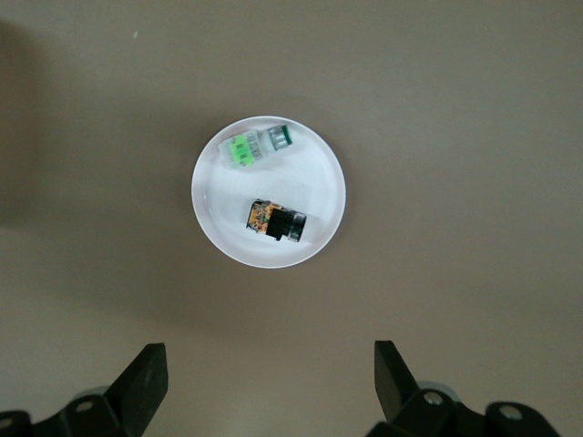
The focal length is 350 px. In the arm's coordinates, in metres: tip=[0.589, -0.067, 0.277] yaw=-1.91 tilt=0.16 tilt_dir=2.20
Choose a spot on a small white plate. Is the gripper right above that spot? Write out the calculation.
Small white plate: pixel (301, 177)
Spot straight below the gripper: (302, 213)
Offset right in the image ≈ -0.002 m
Offset up in the image ≈ 0.043 m
Image right, in the arm's axes = (cos(yaw), sin(yaw)) = (cos(-1.91), sin(-1.91)) = (-0.333, -0.943)
Image up, in the arm's axes = (-sin(yaw), cos(yaw)) = (0.943, -0.333)
Move = offset right × image right + offset up × image up = -0.002 × (-0.333, -0.943) + 0.043 × (0.943, -0.333) = (0.041, -0.012) m
Goal = tip + move = (0.589, -0.067) + (0.041, -0.012) = (0.630, -0.079) m
Distance to move = √(0.041² + (-0.012)²) = 0.043 m
Lined up (within 0.02 m)? 0.043 ≥ 0.02, so no
